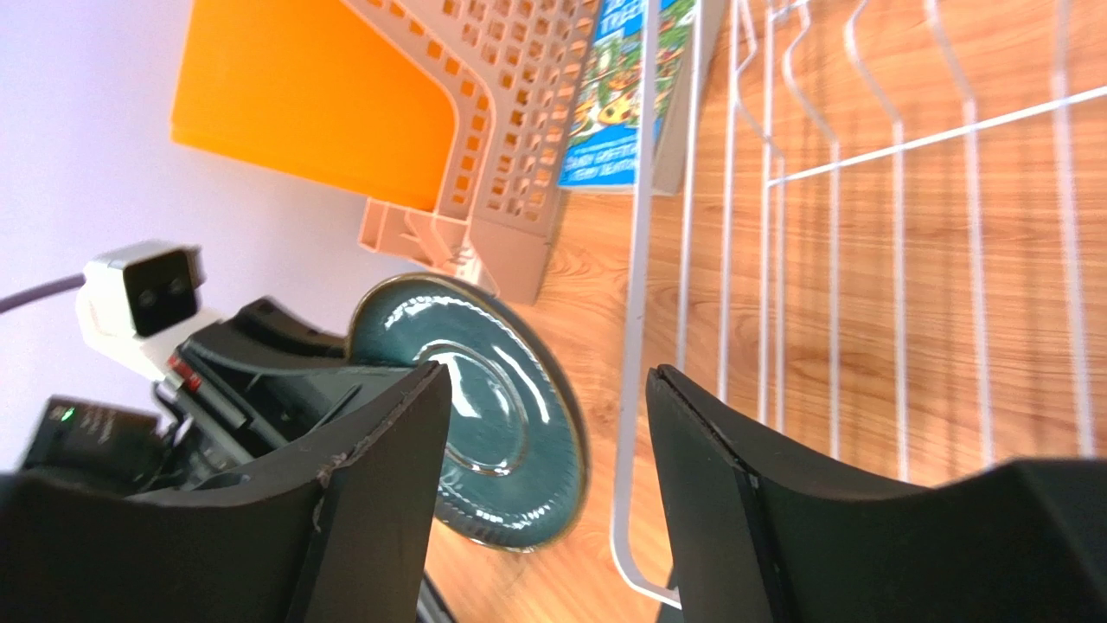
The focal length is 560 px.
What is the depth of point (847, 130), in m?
0.319
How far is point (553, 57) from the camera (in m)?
0.505
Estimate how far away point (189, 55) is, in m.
0.468
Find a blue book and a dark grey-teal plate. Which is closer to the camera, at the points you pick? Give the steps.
Blue book: at (601, 150), depth ≈ 46.4 cm
Dark grey-teal plate: at (513, 483), depth ≈ 25.4 cm
Comparison: 25.4 < 46.4
Closer to the camera: dark grey-teal plate
